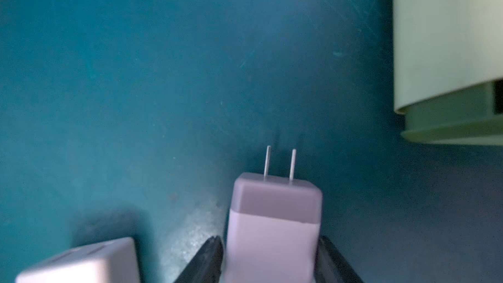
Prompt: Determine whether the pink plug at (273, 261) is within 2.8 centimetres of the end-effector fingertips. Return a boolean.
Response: True

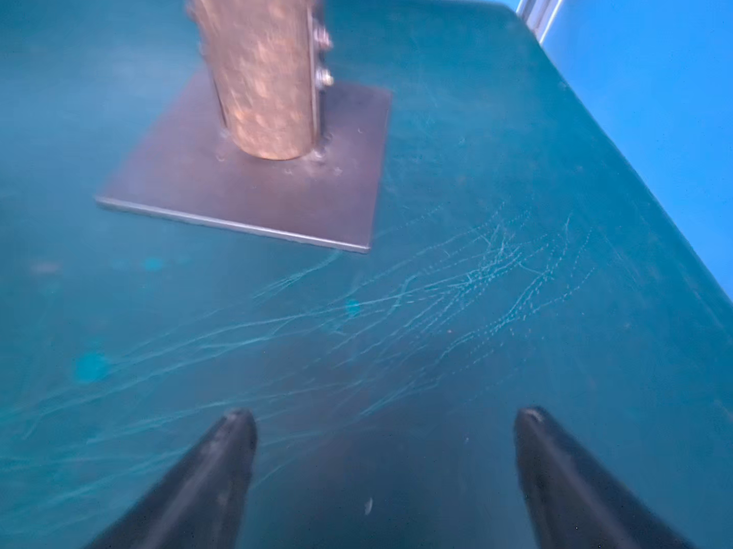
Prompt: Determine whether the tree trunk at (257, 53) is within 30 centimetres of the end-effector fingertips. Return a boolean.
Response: True

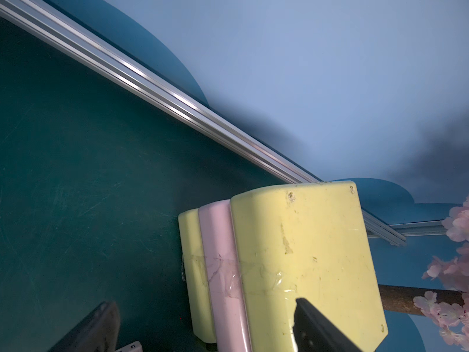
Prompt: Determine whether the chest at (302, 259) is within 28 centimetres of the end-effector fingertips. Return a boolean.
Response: True

